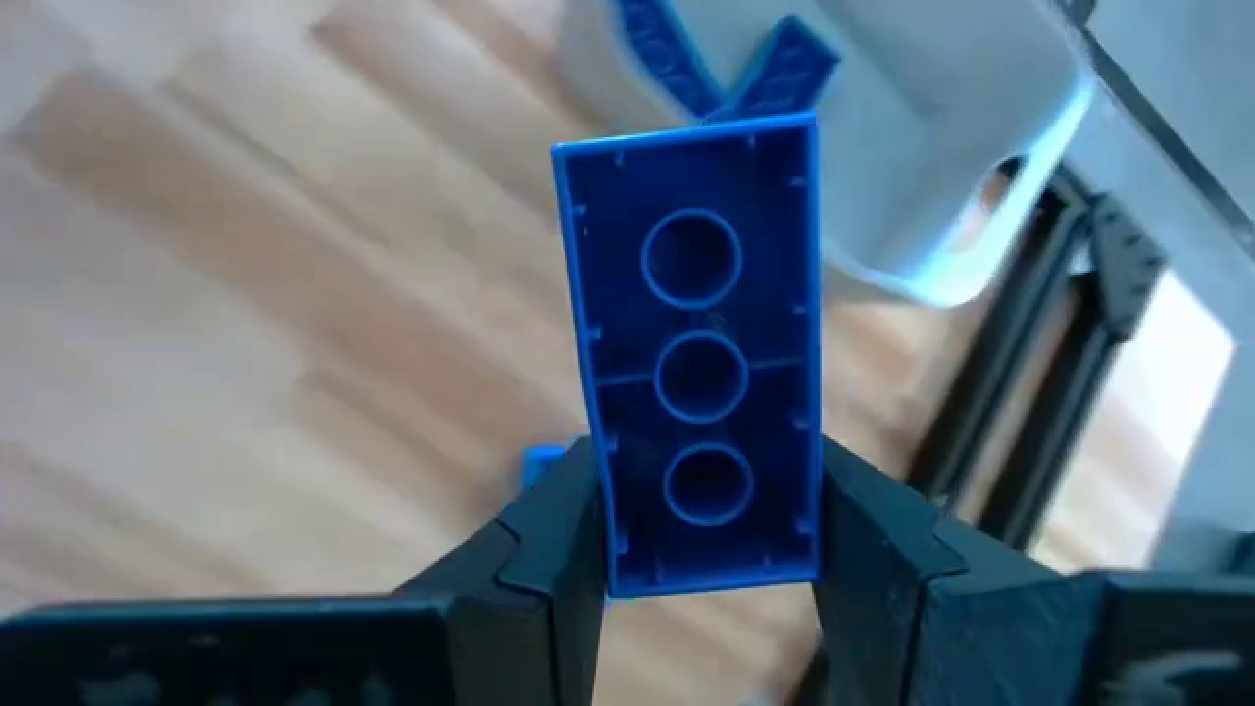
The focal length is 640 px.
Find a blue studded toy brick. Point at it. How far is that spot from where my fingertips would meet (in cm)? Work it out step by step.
Where the fingertips would meet: pixel (701, 464), depth ~ 10.9 cm
Blue studded toy brick: pixel (687, 199), depth ~ 8.2 cm
Ahead = object depth - fingertip depth = 8.2 - 10.9 = -2.7 cm
Right of the fingertips ~ -0.4 cm
Down from the fingertips ~ -3.9 cm
Distance = sqrt(ahead**2 + right**2 + down**2) = sqrt((-2.7)**2 + (-0.4)**2 + (-3.9)**2) = 4.8 cm
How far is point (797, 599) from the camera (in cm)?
30.4
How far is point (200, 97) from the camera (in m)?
0.228
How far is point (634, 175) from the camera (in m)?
0.081
